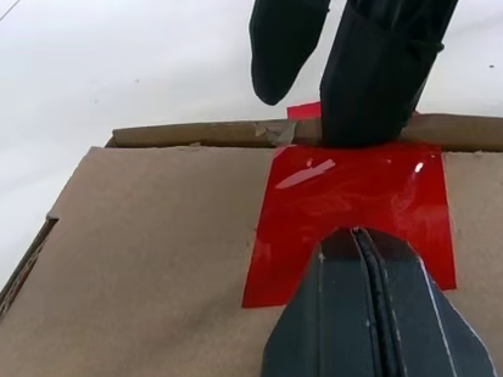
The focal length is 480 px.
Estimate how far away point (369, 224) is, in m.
0.111
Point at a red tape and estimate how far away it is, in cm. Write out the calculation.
Location: (387, 187)
Edges: (257, 228), (447, 210)
Apparent span = √((447 - 257)² + (228 - 210)²) = 191 px
Actual span ≈ 4.4 cm
Distance from the camera = focal length × actual span / apparent span = 480 × 4.4 / 191 = 11.1 cm
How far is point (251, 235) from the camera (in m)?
0.112
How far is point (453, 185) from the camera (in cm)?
11.7
